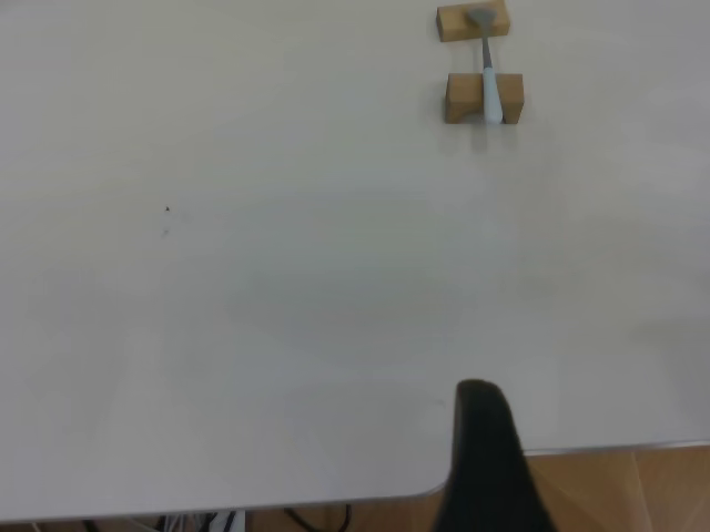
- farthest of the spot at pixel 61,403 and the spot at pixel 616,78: The spot at pixel 616,78.
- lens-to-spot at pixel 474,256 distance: 52.6 centimetres.
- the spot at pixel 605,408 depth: 47.0 centimetres.
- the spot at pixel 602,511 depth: 138.9 centimetres.
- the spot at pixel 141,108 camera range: 60.2 centimetres.
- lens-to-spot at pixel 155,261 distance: 53.3 centimetres.
